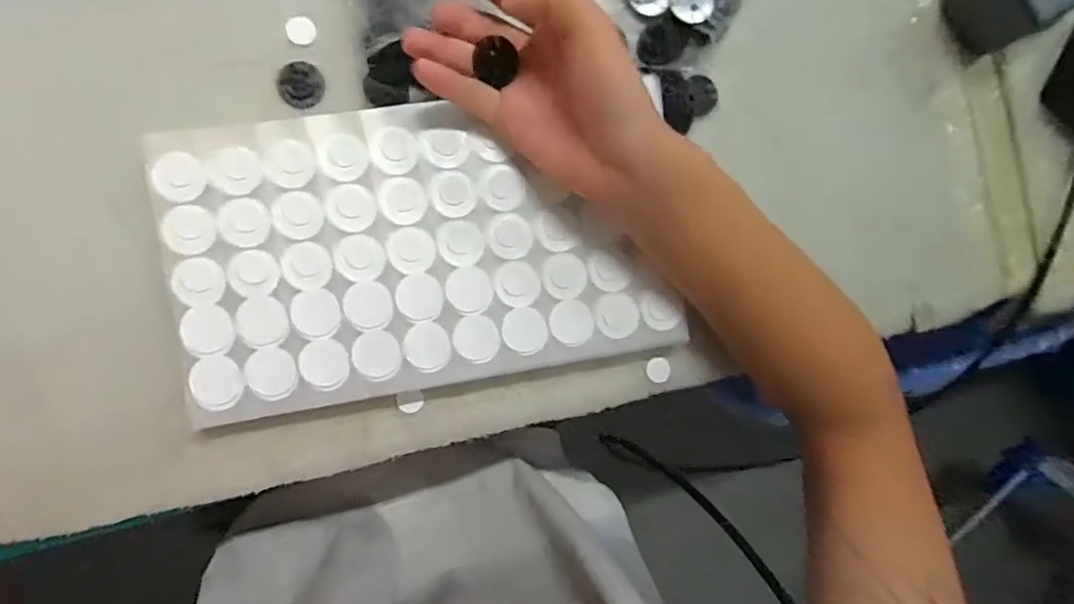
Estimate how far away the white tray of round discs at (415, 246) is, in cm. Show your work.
Opposite edges: (184, 384), (679, 298)
True size ≈ 29.8 cm
Apparent size = sqrt((679 - 184)^2 + (384 - 298)^2) = 502 px
Focal length ≈ 600 px
Distance = focal length * true size / apparent size = 600 * 29.8 / 502 = 35.6 cm
